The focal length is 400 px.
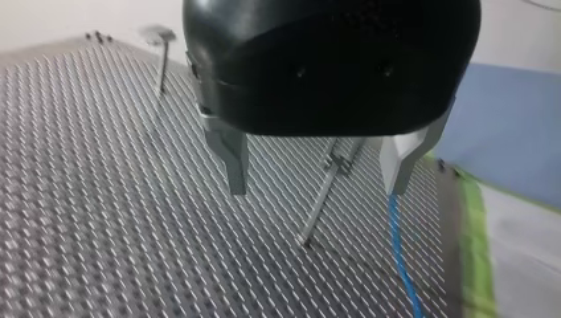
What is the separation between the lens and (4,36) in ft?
3.696

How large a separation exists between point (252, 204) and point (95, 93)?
0.338 meters

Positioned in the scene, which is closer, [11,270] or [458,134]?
[11,270]

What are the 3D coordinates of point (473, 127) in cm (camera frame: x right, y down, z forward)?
(46.7, -10.8, 100.4)

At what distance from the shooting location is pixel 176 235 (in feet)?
1.424

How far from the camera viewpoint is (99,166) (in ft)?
1.631

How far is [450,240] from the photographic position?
0.572 m

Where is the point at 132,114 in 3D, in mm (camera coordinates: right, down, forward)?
(-235, -88, 624)

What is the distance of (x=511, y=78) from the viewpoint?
1089mm

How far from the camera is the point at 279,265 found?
43.8 cm

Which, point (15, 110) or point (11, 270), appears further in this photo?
point (15, 110)

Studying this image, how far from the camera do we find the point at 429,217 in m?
0.608

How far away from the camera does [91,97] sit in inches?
24.96

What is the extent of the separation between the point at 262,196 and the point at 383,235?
169mm

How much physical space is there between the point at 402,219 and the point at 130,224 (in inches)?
14.59

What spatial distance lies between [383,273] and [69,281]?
32.9 centimetres

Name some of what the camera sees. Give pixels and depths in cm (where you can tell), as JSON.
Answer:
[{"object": "thin clip post", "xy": [324, 195], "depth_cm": 44.5}, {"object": "blue cable", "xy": [397, 255]}]

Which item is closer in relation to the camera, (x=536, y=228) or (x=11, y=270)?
(x=11, y=270)
